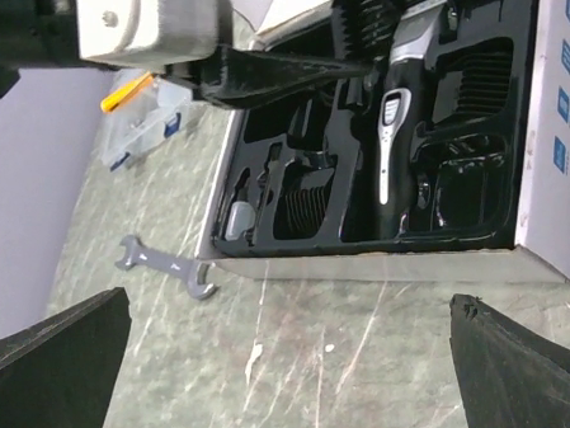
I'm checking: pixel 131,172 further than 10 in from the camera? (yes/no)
yes

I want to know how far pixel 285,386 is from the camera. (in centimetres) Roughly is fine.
about 41 cm

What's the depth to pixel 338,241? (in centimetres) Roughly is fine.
about 34 cm

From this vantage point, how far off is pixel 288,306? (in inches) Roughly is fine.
about 17 in

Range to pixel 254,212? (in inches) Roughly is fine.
about 17 in

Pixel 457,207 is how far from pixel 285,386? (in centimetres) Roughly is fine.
about 19 cm

